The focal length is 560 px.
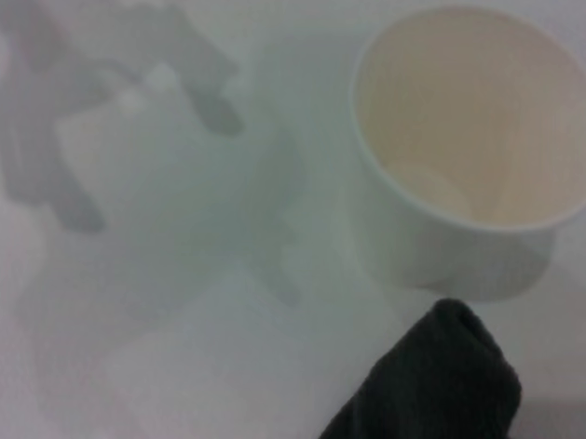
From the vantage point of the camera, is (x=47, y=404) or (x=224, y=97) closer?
(x=47, y=404)

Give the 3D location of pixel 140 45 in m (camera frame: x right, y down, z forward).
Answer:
(-0.072, -0.082, 0.268)

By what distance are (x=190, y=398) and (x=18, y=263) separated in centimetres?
8.7

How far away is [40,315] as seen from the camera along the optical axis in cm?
21.7

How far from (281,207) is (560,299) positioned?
4.85 inches

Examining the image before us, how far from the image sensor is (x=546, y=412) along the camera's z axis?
0.219 meters

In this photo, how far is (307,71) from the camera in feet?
0.886

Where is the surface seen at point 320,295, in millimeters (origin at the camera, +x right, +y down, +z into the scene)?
(11, 31, 228)

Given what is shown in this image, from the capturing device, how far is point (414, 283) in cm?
23.3

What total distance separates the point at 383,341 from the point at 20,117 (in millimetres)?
182

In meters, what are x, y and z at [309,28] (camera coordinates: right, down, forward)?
(0.008, -0.095, 0.280)

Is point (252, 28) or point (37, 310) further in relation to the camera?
point (252, 28)

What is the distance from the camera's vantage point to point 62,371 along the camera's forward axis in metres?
0.210

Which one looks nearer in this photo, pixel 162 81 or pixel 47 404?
pixel 47 404

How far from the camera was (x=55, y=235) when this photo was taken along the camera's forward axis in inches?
9.06

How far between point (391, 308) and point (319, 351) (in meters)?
0.035

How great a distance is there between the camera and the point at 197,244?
233mm

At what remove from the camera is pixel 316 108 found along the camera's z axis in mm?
263

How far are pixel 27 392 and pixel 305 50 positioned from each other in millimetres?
189

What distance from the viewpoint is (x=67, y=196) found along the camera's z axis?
237 millimetres

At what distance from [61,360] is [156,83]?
0.127m
